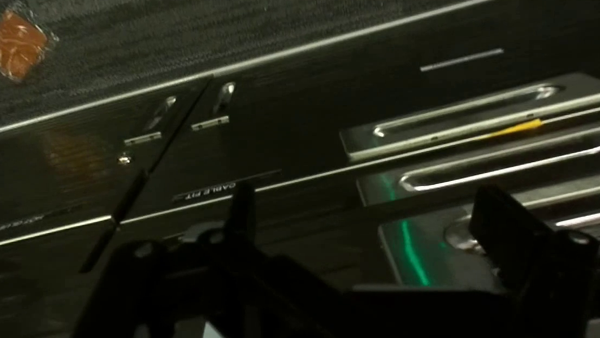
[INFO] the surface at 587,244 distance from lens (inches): 4
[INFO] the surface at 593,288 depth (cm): 9
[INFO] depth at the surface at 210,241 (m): 0.11
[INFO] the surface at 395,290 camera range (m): 0.09
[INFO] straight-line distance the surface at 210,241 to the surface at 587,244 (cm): 11
